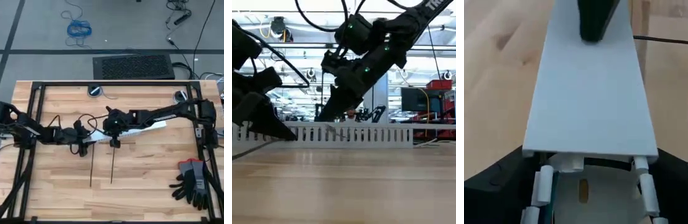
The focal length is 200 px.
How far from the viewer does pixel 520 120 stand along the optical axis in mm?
139

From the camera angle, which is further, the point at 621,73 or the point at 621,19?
the point at 621,19

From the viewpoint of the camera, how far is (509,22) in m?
0.21

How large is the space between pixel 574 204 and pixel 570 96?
2.22 inches

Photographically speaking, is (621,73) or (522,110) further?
(522,110)

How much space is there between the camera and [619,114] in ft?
0.28

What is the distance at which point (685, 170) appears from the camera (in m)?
0.07

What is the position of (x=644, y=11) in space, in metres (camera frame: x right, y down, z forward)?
(0.072, -0.107, 0.217)

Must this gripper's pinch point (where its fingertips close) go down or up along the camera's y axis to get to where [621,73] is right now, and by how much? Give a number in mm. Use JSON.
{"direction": "up", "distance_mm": 39}

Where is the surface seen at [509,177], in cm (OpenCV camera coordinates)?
(-2.2, 2.1, 6.4)

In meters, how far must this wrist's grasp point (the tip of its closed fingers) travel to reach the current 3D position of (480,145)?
0.07

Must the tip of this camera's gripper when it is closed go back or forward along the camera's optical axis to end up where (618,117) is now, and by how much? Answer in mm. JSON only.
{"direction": "back", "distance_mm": 25}

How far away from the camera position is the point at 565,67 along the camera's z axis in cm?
10.1

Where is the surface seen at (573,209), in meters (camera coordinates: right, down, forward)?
(-0.001, 0.050, 0.102)

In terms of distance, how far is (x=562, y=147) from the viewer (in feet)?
0.25

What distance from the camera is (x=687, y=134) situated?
123mm

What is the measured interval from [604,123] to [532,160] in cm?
3.3

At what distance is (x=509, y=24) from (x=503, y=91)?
9.7 cm

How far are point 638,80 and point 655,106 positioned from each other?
0.04m

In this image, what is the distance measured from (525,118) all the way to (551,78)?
54 millimetres

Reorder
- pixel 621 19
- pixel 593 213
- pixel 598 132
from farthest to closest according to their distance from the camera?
1. pixel 621 19
2. pixel 593 213
3. pixel 598 132

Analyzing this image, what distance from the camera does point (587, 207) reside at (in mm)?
103

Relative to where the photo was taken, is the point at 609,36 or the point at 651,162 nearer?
the point at 651,162

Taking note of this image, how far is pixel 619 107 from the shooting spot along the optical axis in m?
0.09

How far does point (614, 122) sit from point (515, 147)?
7.2 centimetres

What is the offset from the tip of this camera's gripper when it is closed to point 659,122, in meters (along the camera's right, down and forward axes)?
(0.046, -0.013, 0.018)

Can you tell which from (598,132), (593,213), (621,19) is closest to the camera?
(598,132)
